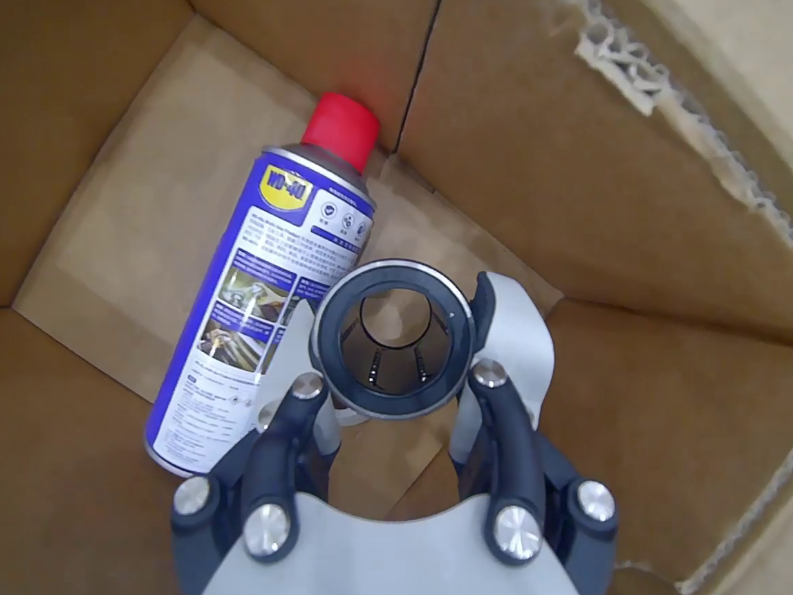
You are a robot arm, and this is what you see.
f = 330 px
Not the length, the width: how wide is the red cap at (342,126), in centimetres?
3.2

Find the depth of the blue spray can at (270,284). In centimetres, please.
14.4

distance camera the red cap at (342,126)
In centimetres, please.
15.3

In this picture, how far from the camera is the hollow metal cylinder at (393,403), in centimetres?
10.4

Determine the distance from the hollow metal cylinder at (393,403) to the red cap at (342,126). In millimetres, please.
126

